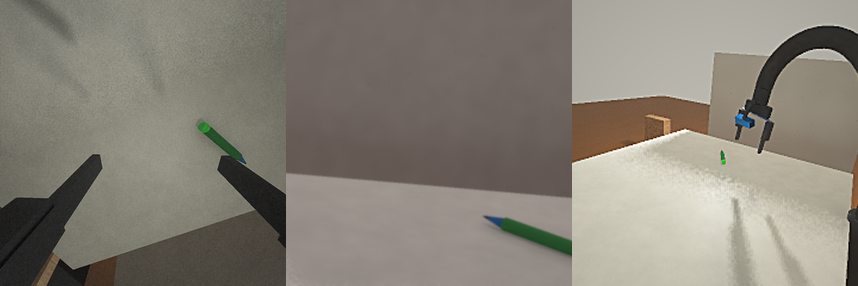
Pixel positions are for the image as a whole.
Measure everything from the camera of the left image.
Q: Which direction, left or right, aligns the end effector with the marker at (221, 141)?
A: Right!
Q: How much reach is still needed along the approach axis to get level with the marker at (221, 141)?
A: The marker at (221, 141) is 0.109 m ahead.
